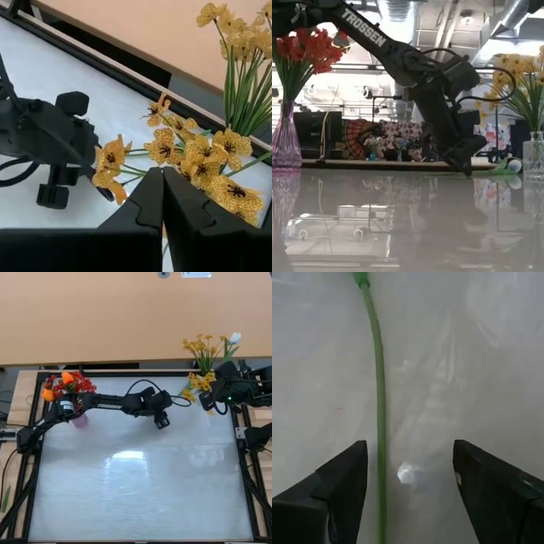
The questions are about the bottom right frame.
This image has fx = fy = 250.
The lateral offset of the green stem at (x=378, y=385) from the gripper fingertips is 15 millimetres left.
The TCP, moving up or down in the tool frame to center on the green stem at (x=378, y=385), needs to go 23 millimetres up.
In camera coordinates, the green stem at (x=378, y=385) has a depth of 132 millimetres.
